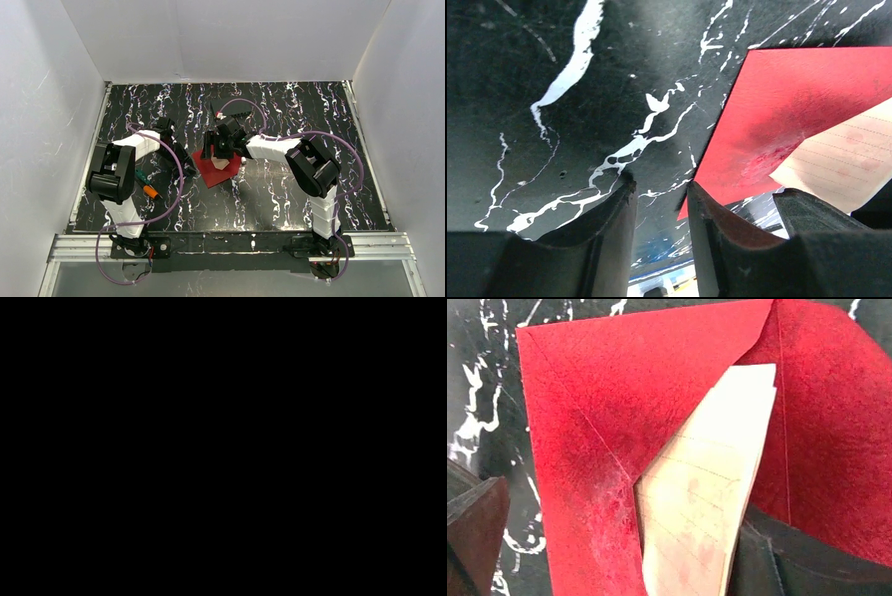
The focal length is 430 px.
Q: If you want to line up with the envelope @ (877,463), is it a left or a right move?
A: right
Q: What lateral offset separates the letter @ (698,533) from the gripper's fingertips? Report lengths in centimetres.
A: 3 centimetres right
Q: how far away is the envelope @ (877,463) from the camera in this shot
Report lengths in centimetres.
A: 12 centimetres
